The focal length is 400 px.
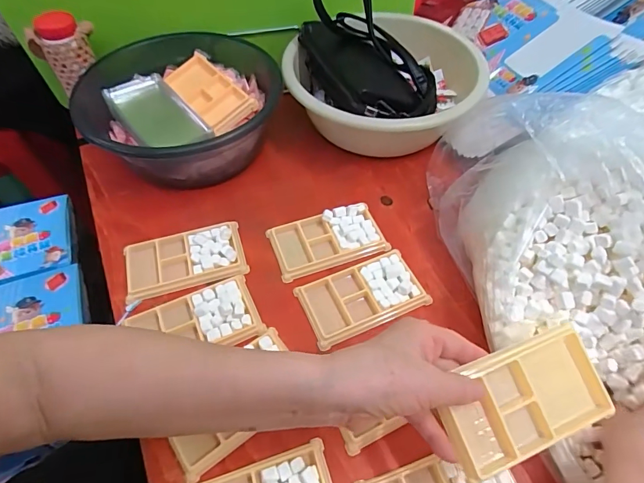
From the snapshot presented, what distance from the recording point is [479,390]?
300mm

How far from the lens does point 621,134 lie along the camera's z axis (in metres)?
0.349

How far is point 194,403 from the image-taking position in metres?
0.274

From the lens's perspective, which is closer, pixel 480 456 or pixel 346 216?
pixel 480 456

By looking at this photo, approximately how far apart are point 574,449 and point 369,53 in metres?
0.540

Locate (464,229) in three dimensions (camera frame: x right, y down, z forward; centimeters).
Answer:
(16.4, -1.4, 46.1)

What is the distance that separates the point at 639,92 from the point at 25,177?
4.088ft

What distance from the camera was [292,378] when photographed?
26.4cm

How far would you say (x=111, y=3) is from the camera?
700 millimetres

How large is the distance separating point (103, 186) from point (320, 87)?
35.4 cm

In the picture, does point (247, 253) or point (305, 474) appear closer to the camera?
point (305, 474)

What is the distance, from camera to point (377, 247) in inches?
19.58

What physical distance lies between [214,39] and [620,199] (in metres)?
0.576

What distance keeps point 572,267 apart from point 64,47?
66.0cm

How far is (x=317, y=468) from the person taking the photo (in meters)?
0.357

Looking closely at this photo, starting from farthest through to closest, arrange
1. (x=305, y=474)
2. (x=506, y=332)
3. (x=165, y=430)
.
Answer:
(x=506, y=332) → (x=305, y=474) → (x=165, y=430)

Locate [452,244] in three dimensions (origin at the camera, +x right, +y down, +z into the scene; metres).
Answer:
(0.163, 0.003, 0.501)

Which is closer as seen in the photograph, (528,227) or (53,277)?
(528,227)

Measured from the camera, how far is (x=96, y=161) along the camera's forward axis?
1.991ft

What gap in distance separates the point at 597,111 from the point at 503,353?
0.762 ft

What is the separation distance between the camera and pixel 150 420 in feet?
0.910

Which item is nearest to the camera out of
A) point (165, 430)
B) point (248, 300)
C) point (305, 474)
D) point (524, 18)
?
point (165, 430)

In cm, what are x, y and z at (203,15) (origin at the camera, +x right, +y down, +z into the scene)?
(-21.8, -41.7, 74.6)
